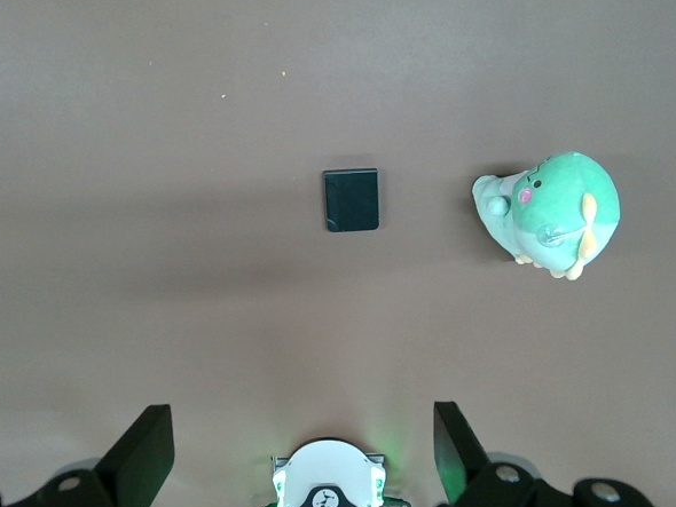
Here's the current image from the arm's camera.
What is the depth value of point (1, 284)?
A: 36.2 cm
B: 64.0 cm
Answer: B
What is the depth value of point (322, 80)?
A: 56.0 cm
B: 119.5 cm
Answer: A
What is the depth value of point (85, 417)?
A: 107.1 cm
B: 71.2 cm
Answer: B
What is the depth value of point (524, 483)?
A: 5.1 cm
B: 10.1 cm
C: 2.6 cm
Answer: B
